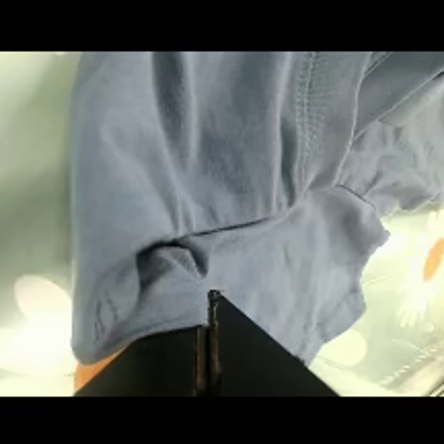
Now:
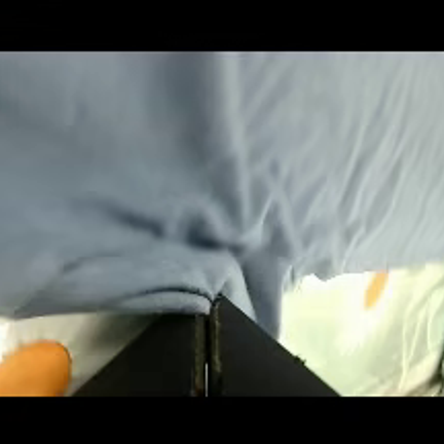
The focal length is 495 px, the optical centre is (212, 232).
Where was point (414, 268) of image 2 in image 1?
out of view
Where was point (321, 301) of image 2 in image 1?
[383, 273]
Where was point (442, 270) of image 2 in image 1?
out of view
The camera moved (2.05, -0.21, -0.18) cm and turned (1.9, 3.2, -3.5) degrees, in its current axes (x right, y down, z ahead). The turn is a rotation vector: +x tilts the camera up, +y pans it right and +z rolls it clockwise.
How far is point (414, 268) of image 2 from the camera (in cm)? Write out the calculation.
Match in image 1: out of view, so can't triangulate
Depth ≈ 47.2 cm
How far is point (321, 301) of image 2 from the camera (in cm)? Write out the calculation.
Match in image 1: (383, 273)
Lens distortion: small
With the camera's turn undone = (383, 273) rotated by (-1.9, -3.2, 3.5) degrees = (350, 298)
Disparity in x = 350 - 321 = 29 px
Pixels from centre = 350 - 212 = 138 px
Depth = (focal length * move right - pixels from centre * move ahead) / disparity = (495 * 2.05 - 138 * (-0.18)) / 29 = (1014.75 - (-24.84)) / 29 = 1039.59 / 29 = 35.8 cm
